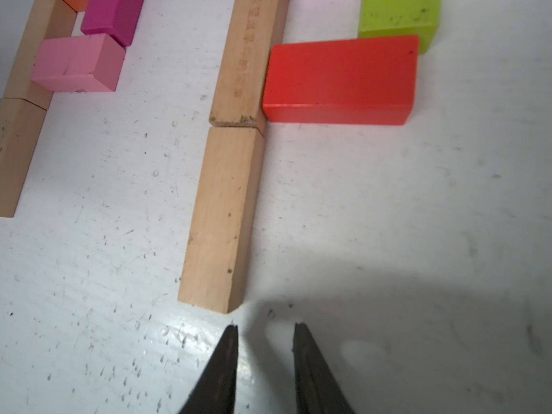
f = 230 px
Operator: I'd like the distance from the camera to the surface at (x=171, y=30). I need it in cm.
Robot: 14.3cm
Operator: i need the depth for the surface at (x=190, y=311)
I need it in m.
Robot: 0.112m
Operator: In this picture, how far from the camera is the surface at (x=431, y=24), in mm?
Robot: 93mm
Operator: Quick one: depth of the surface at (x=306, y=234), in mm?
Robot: 105mm
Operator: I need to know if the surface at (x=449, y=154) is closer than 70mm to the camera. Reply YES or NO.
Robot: NO
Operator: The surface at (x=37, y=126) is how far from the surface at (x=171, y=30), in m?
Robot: 0.115m
